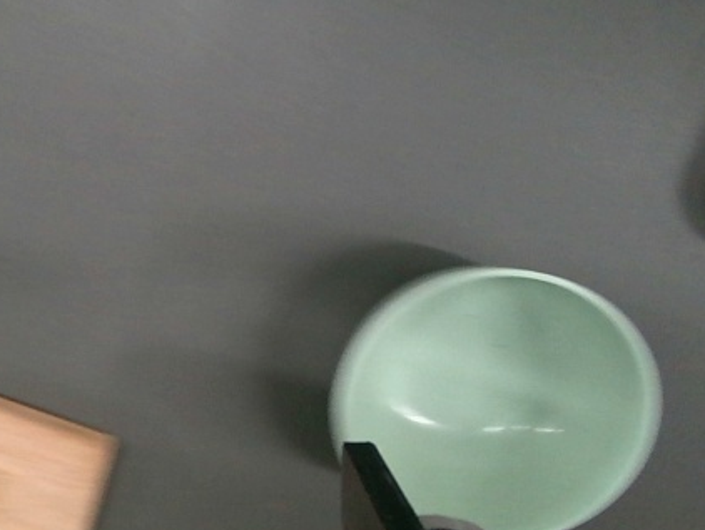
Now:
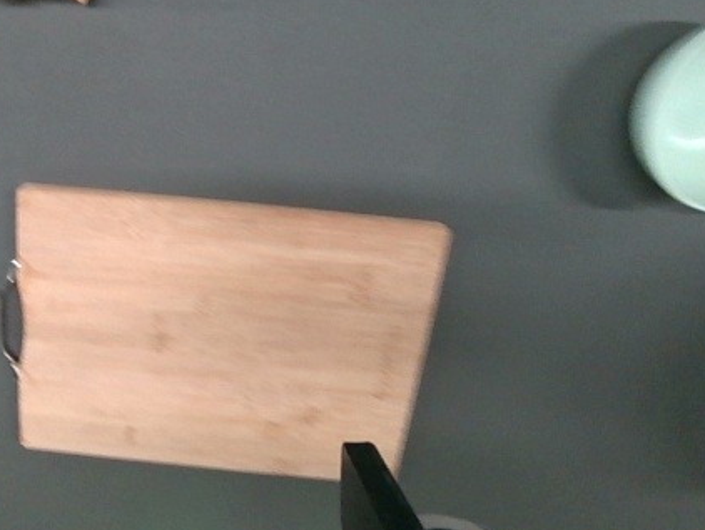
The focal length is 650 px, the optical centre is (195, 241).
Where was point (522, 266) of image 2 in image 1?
[210, 516]
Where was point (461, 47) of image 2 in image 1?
[152, 218]
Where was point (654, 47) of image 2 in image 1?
[404, 276]
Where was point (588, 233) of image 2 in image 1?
[300, 494]
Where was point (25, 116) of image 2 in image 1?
out of view
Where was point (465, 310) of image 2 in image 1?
out of view
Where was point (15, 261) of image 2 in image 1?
out of view
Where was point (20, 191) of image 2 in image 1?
out of view
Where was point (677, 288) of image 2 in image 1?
out of view
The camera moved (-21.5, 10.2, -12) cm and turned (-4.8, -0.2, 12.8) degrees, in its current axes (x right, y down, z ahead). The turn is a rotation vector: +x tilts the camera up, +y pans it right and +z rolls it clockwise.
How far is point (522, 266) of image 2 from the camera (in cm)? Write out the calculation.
Same point in image 1: (210, 516)
Lens distortion: small
Corrected for the turn = (210, 516) rotated by (4.8, 0.2, -12.8) degrees = (265, 444)
Disparity in x = 265 - 522 = -257 px
Pixels from centre = 265 - 195 = 70 px
Depth = (focal length · move right - pixels from centre · move ahead) / disparity = (650 · (-21.5) - 70 · (-12)) / (-257) = (-13975 - (-840)) / (-257) = -13135 / (-257) = 51.1 cm
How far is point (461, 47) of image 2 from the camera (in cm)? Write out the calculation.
Same point in image 1: (152, 218)
Lens distortion: small
Corrected for the turn = (152, 218) rotated by (4.8, 0.2, -12.8) degrees = (144, 174)
Disparity in x = 144 - 461 = -317 px
Pixels from centre = 144 - 195 = -51 px
Depth = (focal length · move right - pixels from centre · move ahead) / disparity = (650 · (-21.5) - (-51) · (-12)) / (-317) = (-13975 - 612) / (-317) = -14587 / (-317) = 46.0 cm
